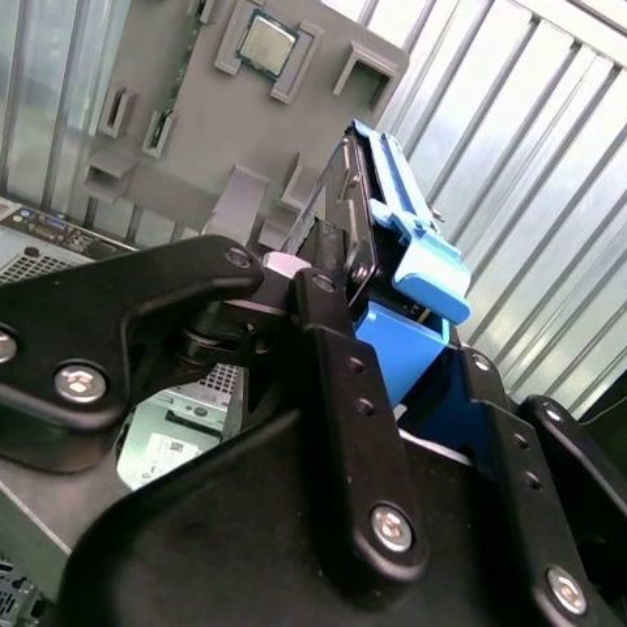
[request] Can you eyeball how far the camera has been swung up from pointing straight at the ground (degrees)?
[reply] 31
